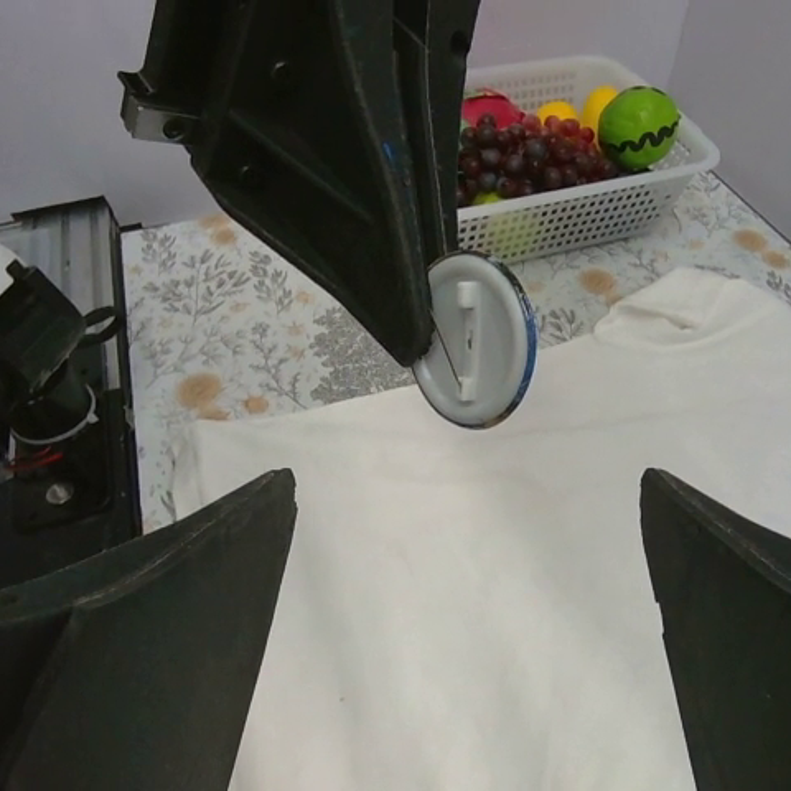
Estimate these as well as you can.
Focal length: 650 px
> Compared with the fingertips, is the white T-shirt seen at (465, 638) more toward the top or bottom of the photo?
Bottom.
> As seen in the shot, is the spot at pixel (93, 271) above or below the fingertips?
Above.
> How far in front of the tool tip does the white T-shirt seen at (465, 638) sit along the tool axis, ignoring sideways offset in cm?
8 cm.
